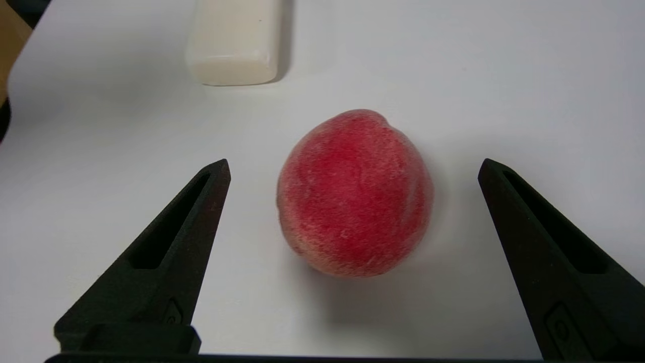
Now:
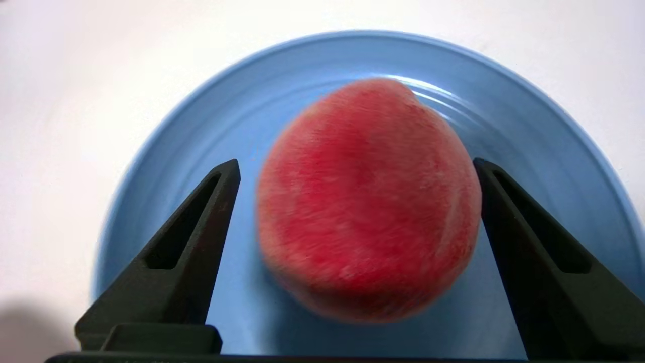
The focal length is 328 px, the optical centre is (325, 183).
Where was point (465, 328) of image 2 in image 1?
out of view
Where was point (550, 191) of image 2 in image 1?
out of view
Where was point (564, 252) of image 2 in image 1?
on the gripper
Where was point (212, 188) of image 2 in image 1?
on the gripper
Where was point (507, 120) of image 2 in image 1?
out of view
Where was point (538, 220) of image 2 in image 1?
on the gripper
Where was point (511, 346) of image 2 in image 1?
out of view
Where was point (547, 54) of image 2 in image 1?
out of view
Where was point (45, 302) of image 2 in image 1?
out of view
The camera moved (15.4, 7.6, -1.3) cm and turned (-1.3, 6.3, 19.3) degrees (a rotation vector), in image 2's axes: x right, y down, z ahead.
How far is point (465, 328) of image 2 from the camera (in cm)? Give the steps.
Match in image 1: out of view, so can't triangulate
Depth ≈ 13.6 cm
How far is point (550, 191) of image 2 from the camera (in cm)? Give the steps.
Match in image 1: out of view, so can't triangulate
Depth ≈ 14.7 cm
